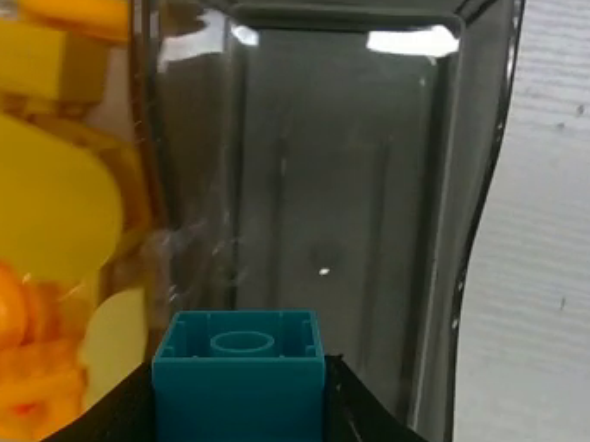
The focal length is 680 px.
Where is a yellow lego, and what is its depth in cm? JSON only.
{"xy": [7, 56], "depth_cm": 18.6}
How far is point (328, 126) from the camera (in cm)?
21.1
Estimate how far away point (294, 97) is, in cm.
21.0
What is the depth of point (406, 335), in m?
0.224
